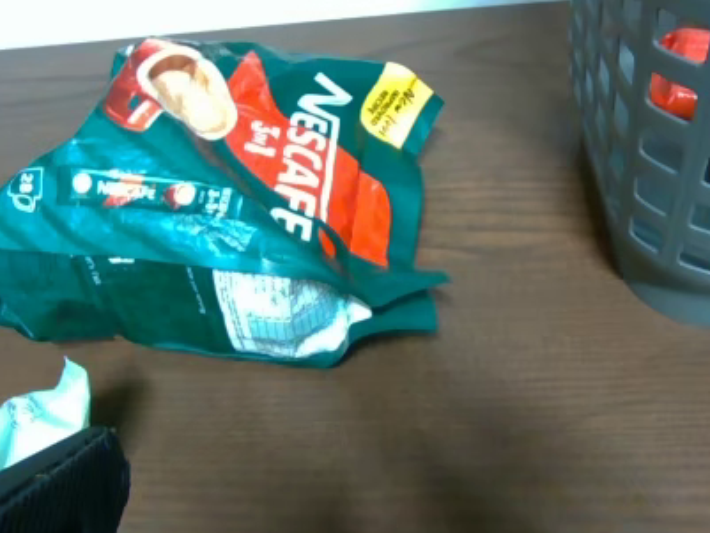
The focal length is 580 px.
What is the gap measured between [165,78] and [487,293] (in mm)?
194

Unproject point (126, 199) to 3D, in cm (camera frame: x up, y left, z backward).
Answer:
(2.8, 9.3, -24.3)

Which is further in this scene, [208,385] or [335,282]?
[208,385]

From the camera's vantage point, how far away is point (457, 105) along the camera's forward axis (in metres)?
0.439

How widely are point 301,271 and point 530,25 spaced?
409mm

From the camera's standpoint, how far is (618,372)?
257mm

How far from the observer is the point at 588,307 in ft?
0.935

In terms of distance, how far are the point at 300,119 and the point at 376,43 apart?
24.3cm

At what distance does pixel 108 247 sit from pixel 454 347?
161 millimetres

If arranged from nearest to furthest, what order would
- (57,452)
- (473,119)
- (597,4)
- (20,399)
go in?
1. (57,452)
2. (20,399)
3. (597,4)
4. (473,119)

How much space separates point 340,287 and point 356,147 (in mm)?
120

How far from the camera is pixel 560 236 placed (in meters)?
0.324

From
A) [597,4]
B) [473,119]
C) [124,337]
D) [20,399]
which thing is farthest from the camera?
[473,119]

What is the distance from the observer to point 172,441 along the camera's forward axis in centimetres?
26.5

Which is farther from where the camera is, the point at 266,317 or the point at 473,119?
the point at 473,119

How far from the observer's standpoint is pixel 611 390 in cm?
25.1

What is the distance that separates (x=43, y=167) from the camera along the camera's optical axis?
0.251 metres

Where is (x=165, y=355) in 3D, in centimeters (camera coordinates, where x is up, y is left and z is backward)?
(-4.5, 9.6, -30.2)

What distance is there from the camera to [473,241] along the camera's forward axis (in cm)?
32.9

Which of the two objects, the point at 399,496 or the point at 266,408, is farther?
the point at 266,408

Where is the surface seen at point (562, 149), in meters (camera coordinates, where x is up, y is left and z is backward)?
(0.080, -0.142, -0.381)

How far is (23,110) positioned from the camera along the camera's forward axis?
520 mm
